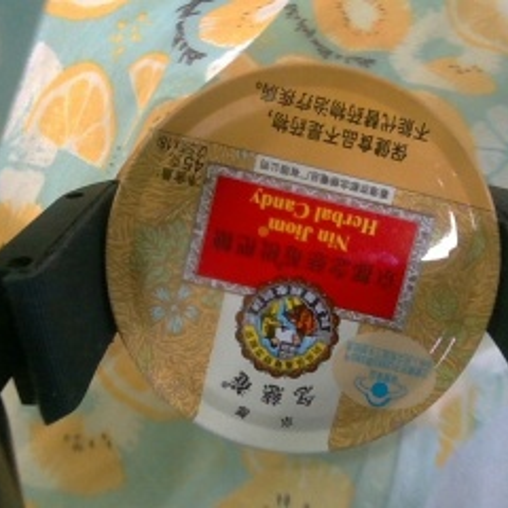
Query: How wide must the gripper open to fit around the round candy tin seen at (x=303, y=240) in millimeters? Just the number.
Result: 69
